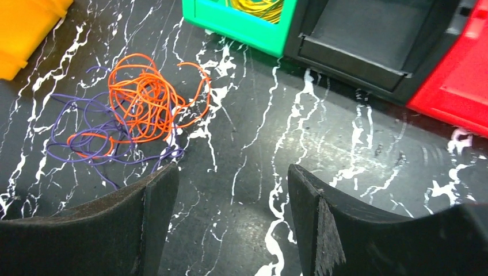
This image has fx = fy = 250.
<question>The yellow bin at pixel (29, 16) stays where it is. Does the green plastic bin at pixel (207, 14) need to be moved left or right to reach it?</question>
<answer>left</answer>
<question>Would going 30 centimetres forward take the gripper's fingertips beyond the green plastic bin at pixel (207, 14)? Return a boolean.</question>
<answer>true</answer>
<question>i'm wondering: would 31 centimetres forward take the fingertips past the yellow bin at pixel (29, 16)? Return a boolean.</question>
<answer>true</answer>
